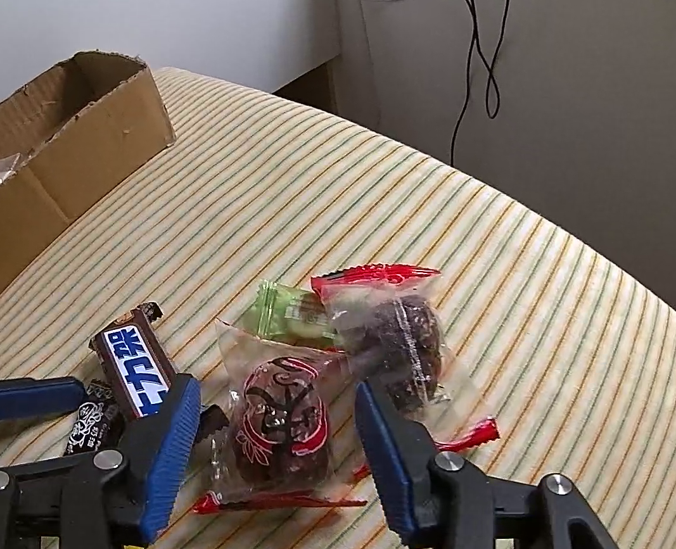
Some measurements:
Question: Of pixel [462, 385] and pixel [216, 282], which sits deeper in the scene?
Answer: Pixel [216, 282].

Question: What's the straight distance from pixel [269, 71] over to pixel [216, 282]?
Answer: 430 mm.

Question: State how much farther from the camera pixel [16, 31] is than pixel [135, 332].
Answer: 61 mm.

Question: Looking at this photo, what's the depth of pixel [269, 71]?
Answer: 494 mm.

